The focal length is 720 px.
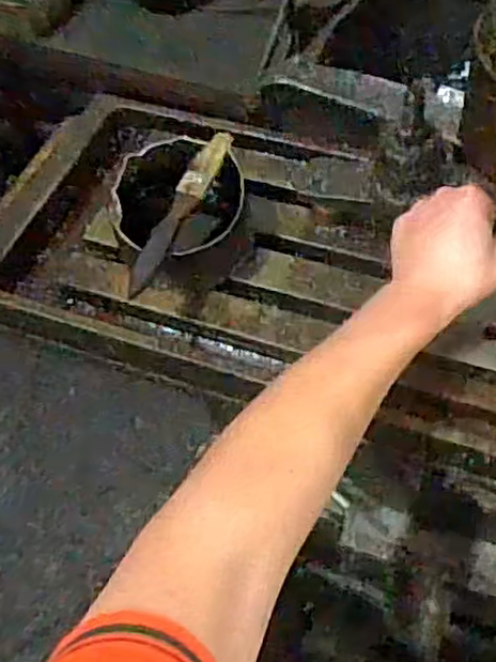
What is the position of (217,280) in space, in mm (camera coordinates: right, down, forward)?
(-23, -39, 548)

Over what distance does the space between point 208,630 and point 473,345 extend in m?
0.273

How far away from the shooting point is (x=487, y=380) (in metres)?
0.475

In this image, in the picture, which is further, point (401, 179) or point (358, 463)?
point (358, 463)

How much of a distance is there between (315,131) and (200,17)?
0.968m

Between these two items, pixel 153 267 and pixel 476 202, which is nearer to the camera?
pixel 476 202

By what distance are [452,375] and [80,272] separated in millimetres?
304

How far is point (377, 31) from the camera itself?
709 millimetres

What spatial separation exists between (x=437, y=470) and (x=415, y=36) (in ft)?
1.410

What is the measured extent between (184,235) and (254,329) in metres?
0.087

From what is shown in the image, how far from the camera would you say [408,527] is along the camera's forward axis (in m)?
0.621

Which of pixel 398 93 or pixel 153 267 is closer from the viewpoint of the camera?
pixel 153 267

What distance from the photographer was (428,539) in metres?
0.620

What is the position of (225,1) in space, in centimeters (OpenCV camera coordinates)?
(-4.9, -69.5, 148.5)

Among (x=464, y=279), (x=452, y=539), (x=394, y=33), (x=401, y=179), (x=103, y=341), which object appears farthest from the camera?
(x=394, y=33)

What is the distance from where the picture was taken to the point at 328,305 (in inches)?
21.76

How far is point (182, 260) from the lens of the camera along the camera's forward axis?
0.532 meters

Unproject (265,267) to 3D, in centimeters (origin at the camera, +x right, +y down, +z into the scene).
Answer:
(1.4, -5.0, 56.1)

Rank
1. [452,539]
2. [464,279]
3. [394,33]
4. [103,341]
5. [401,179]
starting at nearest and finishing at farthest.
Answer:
1. [464,279]
2. [401,179]
3. [103,341]
4. [452,539]
5. [394,33]

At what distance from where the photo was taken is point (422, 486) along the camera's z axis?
621mm

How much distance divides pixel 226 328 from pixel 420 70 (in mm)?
382

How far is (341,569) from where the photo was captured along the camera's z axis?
2.045ft

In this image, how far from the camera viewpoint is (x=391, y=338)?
1.330 ft
